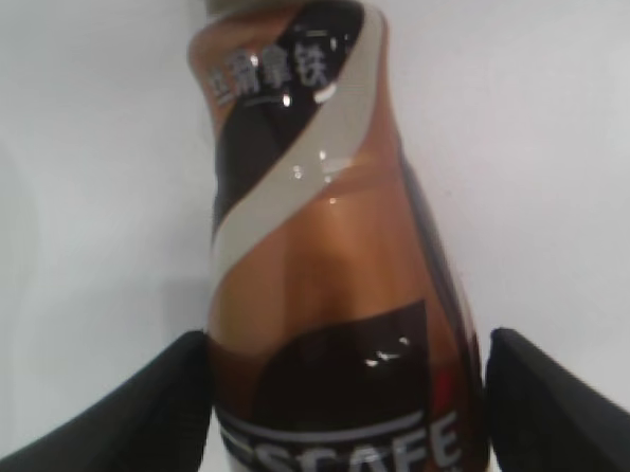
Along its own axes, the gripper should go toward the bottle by 0cm left and 2cm up.
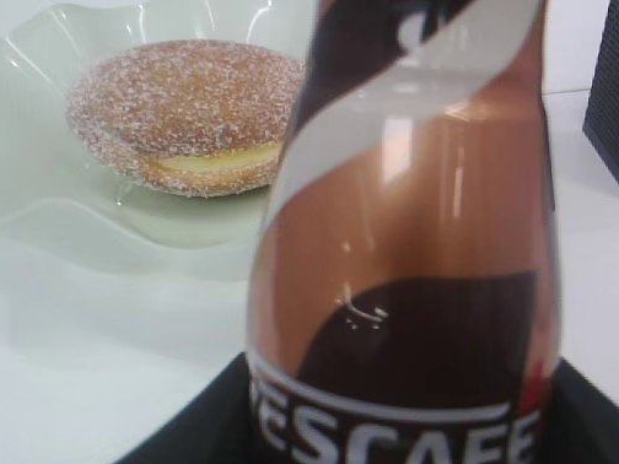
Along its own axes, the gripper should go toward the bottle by 0cm right and 3cm up.
